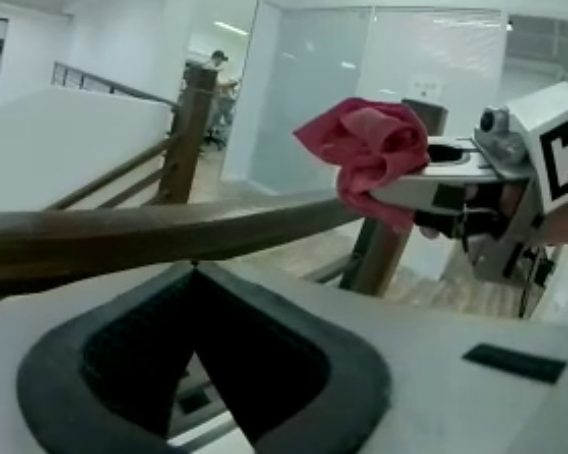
### need distance the point at column 247, row 149 to the point at column 214, row 214
(Unit: feet)
About 12.4 feet.

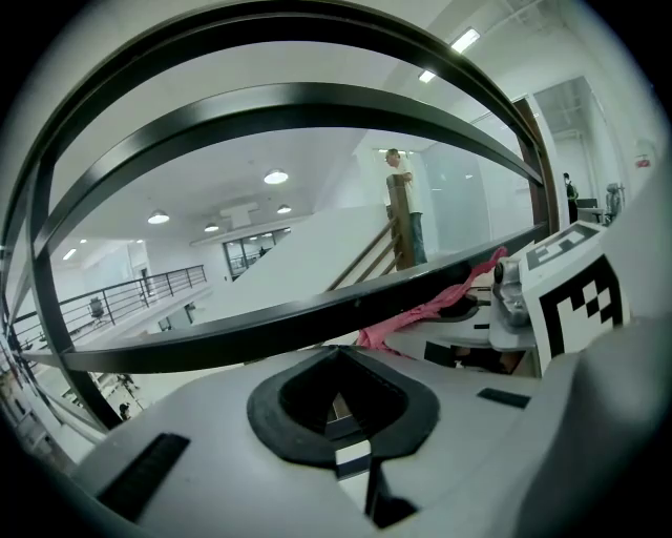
### need distance the point at column 269, row 201 to the point at column 340, row 280
(Unit: feet)
About 17.5 feet.

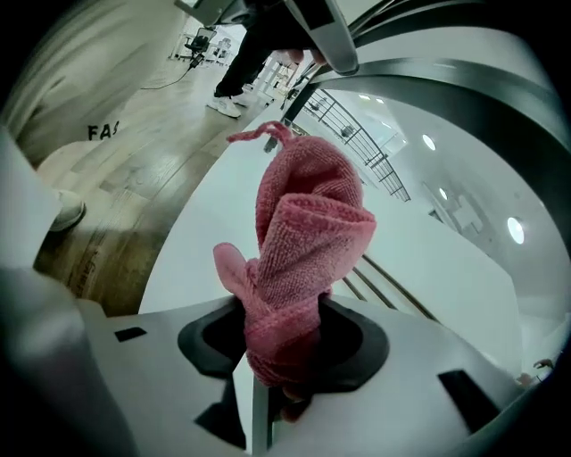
### need distance the point at column 211, row 122 to the point at column 214, row 109
(Unit: feet)
About 1.0 feet.

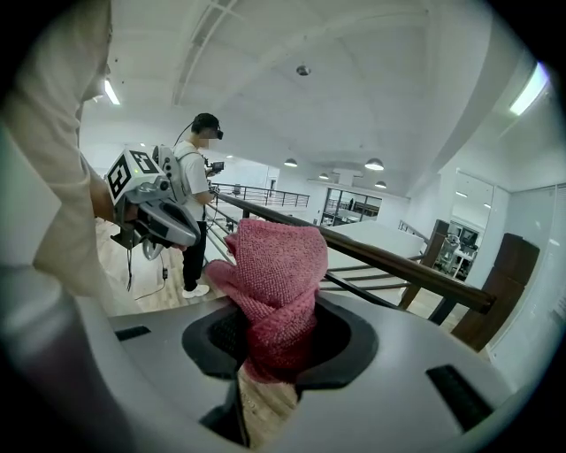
### need distance the point at column 315, row 120 to the point at column 324, row 129
(Unit: feet)
About 1.7 feet.

